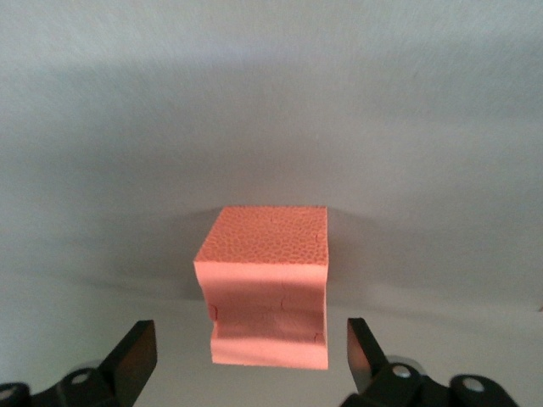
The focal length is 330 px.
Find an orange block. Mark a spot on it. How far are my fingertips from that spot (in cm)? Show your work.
Where the fingertips would meet: at (252, 324), depth ≈ 16.4 cm
Orange block: at (260, 262), depth ≈ 14.2 cm
Ahead = object depth - fingertip depth = 14.2 - 16.4 = -2.2 cm
Right of the fingertips ≈ 0.5 cm
Down from the fingertips ≈ -3.5 cm
Straight-line distance = √(ahead² + right² + down²) = √((-2.2)² + 0.5² + (-3.5)²) = 4.2 cm
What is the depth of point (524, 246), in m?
0.192
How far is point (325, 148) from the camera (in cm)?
18.1
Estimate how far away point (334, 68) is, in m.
0.163
